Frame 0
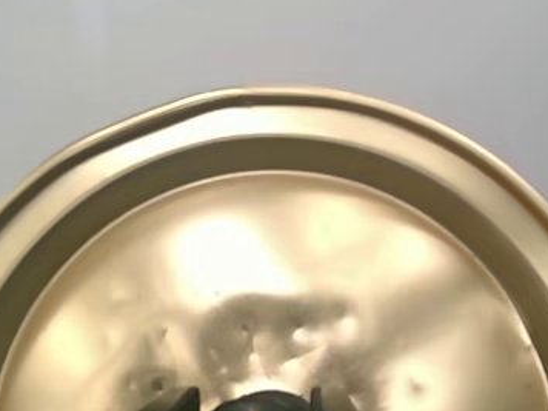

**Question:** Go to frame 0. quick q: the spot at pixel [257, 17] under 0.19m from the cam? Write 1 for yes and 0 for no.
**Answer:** 0

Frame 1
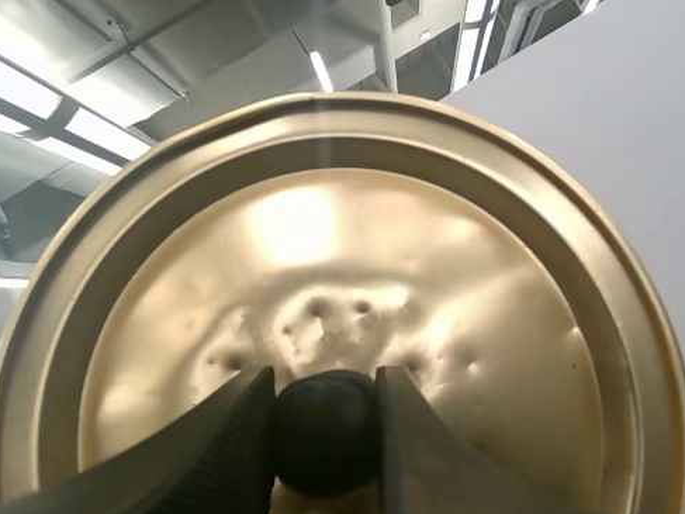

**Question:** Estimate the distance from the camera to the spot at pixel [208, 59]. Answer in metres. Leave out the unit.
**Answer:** 2.343

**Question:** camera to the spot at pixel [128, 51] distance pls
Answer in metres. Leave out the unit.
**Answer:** 2.153

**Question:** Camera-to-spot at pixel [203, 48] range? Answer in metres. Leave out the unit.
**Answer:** 2.269

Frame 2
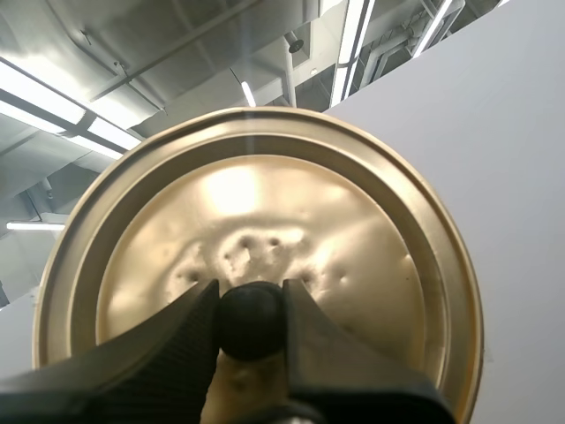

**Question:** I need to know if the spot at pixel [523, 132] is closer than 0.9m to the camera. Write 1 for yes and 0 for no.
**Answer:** 1

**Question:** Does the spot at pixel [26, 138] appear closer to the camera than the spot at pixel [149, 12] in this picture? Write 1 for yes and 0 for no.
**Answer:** 0

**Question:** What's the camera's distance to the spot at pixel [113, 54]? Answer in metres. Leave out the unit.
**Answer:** 1.884

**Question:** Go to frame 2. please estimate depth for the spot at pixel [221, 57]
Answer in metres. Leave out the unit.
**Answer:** 2.251

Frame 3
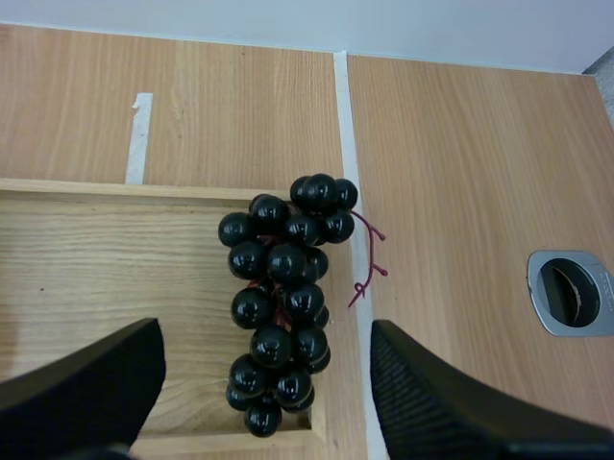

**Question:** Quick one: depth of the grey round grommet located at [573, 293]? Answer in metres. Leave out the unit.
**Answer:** 0.299

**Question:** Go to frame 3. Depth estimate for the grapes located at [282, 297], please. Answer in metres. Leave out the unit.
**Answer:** 0.194

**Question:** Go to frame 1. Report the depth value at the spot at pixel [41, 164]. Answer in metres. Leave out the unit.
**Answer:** 2.532

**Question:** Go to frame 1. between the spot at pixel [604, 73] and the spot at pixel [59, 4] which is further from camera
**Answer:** spot at pixel [59, 4]

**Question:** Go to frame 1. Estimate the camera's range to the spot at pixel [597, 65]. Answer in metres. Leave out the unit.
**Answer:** 0.530

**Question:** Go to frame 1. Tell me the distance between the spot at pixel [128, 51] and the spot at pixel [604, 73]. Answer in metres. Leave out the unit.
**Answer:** 2.044

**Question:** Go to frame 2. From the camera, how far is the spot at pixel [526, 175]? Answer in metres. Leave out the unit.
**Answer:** 0.457

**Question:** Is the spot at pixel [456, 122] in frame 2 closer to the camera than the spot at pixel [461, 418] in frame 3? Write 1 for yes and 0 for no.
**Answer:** 0

